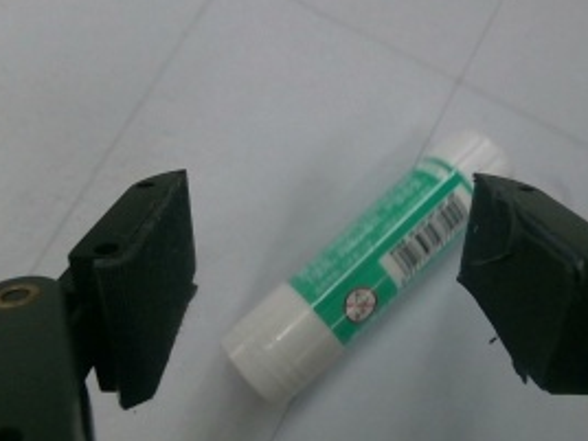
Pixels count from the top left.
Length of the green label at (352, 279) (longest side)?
Best guess, 56mm.
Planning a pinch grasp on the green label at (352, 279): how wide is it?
22mm or so.
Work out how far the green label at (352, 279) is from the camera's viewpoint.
131mm from the camera.
